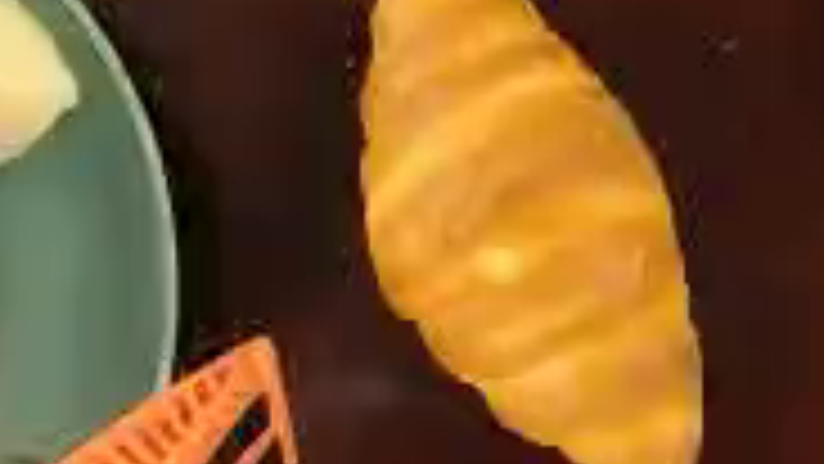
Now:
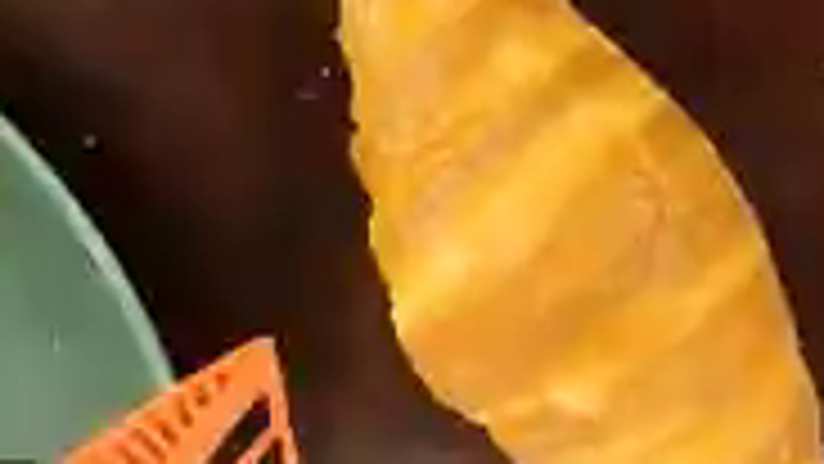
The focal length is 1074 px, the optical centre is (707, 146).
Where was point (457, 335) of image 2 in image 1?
[414, 207]
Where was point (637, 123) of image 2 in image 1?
[581, 86]
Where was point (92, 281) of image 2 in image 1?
[134, 170]
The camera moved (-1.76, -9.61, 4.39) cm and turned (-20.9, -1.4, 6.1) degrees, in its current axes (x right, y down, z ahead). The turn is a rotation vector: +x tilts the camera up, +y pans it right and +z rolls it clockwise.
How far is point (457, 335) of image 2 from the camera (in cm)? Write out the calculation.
Same point in image 1: (414, 207)
Lens distortion: small
Without the rotation = (414, 207) rotated by (20.9, 1.4, -6.1) degrees = (417, -162)
Shift in y = -162 − 335 = -497 px
Pixels from centre = -162 − 146 = -308 px
Depth = (focal length × move down − pixels from centre × move ahead) / shift = (1074 × (-9.61) − (-308) × 4.39) / (-497) = (-10321.14 − (-1352.12)) / (-497) = -8969.02 / (-497) = 18.0 cm
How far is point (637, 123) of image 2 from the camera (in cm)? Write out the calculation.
Same point in image 1: (581, 86)
Lens distortion: small
Without the rotation = (581, 86) rotated by (20.9, 1.4, -6.1) degrees = (569, -318)
Shift in y = -318 − 123 = -441 px
Pixels from centre = -318 − 146 = -464 px
Depth = (focal length × move down − pixels from centre × move ahead) / shift = (1074 × (-9.61) − (-464) × 4.39) / (-441) = (-10321.14 − (-2036.96)) / (-441) = -8284.18 / (-441) = 18.8 cm
